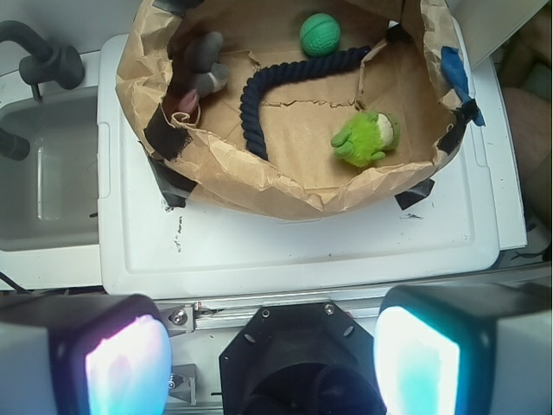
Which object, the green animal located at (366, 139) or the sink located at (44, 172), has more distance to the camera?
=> sink
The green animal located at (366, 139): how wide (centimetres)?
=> 5.9
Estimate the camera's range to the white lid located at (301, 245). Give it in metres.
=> 0.283
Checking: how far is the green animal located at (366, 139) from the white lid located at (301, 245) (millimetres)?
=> 117
